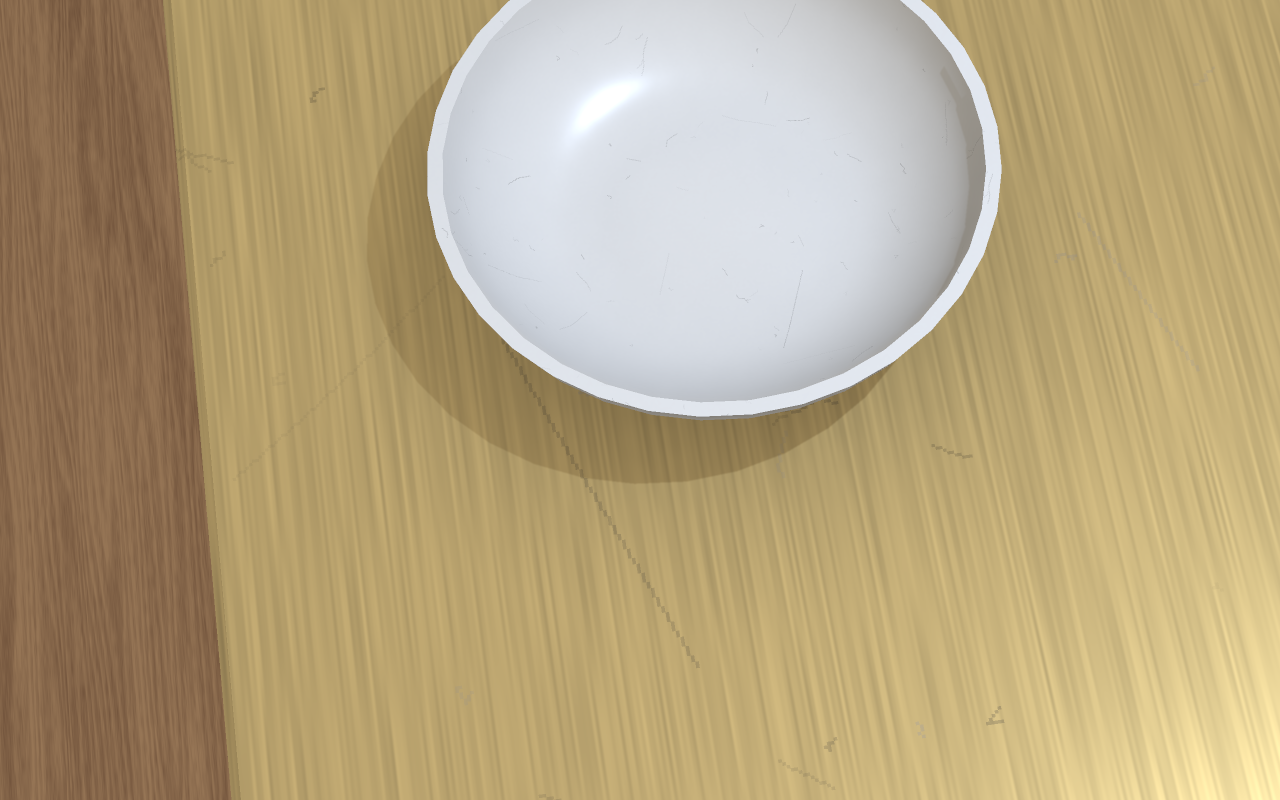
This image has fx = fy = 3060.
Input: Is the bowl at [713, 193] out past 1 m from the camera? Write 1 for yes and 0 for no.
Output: 0
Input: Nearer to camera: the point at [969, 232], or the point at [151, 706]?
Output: The point at [969, 232].
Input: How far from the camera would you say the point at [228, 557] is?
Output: 0.588 m.
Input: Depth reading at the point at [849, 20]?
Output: 0.620 m.
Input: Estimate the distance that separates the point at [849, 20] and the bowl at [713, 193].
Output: 0.045 m.
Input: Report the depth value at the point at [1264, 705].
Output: 0.567 m.
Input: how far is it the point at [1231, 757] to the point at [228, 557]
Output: 0.193 m.
